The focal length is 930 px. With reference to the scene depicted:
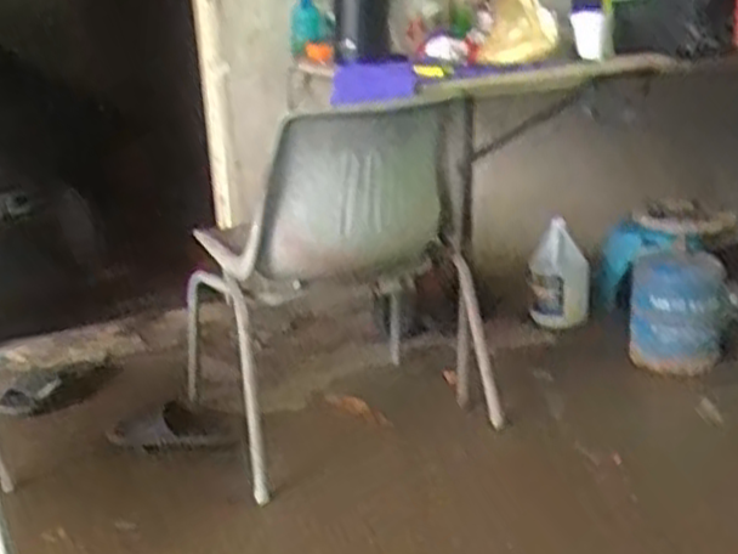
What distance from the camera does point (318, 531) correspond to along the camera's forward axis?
5.477 ft

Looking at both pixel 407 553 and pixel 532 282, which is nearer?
pixel 407 553

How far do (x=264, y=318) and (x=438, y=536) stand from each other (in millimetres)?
928

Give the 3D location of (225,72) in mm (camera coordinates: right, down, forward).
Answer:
(-332, -471, 2138)

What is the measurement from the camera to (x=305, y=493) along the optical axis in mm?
1770

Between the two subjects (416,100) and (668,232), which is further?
(668,232)

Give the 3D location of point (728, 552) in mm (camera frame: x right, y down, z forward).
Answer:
(591, 452, 1551)

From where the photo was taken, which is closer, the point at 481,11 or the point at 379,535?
the point at 379,535

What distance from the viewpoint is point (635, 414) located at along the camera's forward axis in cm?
202.3

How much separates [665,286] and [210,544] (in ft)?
3.755

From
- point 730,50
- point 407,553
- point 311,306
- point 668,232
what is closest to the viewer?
point 407,553

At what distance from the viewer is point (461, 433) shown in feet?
6.619

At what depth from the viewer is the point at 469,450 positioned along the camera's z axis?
1926mm

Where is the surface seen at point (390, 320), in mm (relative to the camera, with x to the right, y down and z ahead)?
(51, 105, 2270)

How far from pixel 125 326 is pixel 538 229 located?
3.467ft

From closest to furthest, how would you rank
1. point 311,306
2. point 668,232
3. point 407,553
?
1. point 407,553
2. point 668,232
3. point 311,306

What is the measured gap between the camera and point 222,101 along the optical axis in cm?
220.5

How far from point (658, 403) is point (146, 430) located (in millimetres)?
1101

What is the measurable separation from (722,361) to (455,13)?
99.6 centimetres

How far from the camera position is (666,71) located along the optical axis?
1.847 m

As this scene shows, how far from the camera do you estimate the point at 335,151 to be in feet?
5.226

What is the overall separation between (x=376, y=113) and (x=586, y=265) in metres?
1.009

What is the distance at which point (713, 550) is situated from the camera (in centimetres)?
154.6
